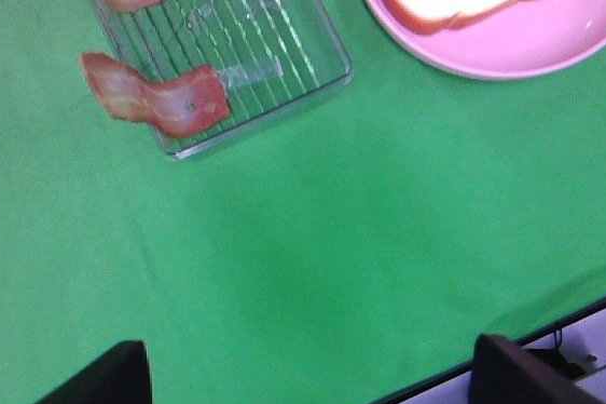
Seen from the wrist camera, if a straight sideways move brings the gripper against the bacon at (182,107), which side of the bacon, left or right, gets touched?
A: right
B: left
A
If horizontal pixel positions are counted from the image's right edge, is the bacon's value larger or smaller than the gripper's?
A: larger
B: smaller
A
